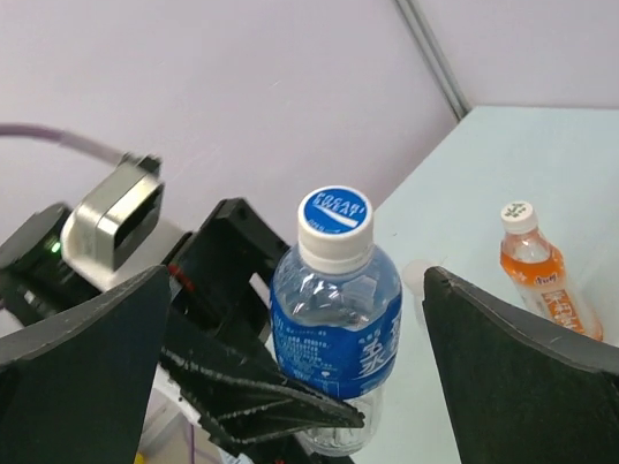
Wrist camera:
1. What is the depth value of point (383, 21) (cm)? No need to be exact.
92 cm
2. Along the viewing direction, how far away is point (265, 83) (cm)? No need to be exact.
84 cm
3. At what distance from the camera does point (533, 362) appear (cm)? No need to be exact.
8 cm
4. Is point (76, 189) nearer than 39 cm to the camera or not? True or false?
False
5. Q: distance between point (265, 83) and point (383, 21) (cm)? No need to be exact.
29 cm
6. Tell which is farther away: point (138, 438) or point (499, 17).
Point (499, 17)
